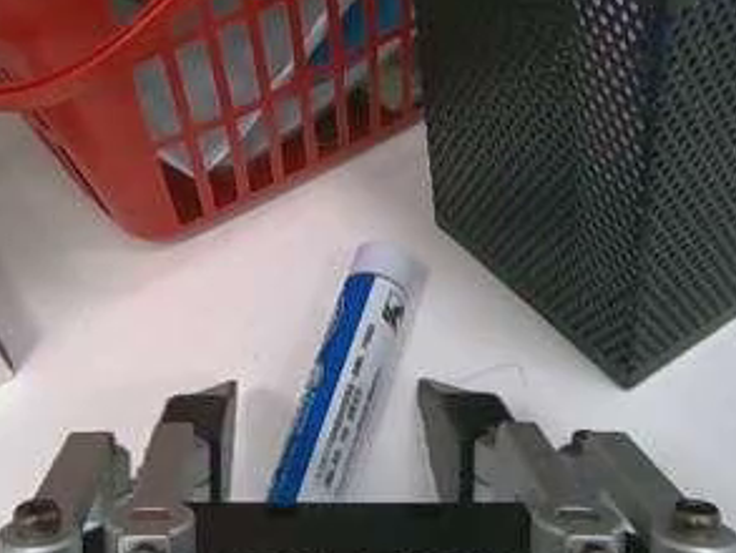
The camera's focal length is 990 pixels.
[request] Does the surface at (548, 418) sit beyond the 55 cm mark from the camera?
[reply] nope
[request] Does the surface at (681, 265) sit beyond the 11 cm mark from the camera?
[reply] yep
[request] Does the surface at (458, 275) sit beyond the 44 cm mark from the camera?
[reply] nope
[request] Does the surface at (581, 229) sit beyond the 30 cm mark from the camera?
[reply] nope
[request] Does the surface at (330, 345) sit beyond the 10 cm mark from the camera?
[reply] yep
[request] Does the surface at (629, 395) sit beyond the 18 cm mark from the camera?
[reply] yep
